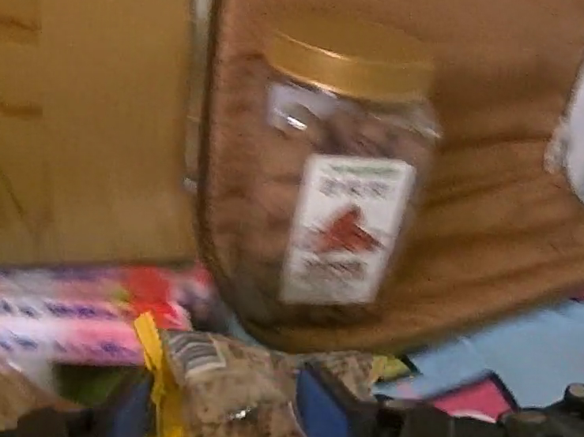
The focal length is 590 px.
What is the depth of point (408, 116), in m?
0.289
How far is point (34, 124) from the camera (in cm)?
33.6
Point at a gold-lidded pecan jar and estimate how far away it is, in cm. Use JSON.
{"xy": [348, 132], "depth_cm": 28.4}
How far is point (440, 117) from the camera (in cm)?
43.2
